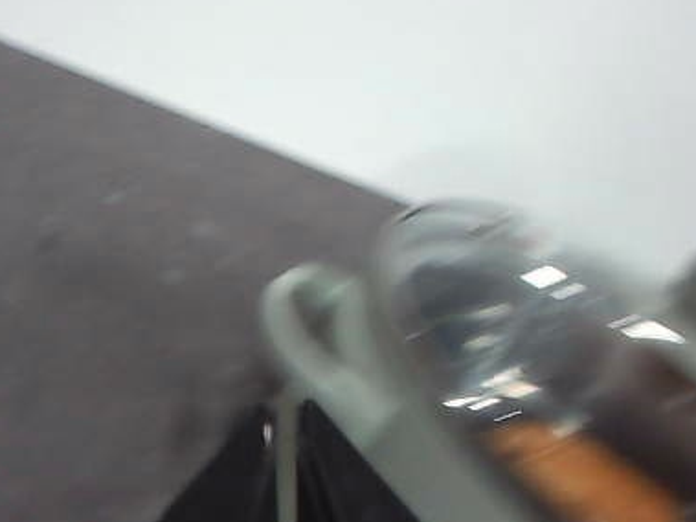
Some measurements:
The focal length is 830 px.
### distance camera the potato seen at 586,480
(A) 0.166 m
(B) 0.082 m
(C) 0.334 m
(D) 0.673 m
(C) 0.334 m

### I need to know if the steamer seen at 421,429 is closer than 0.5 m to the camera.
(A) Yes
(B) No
(A) Yes

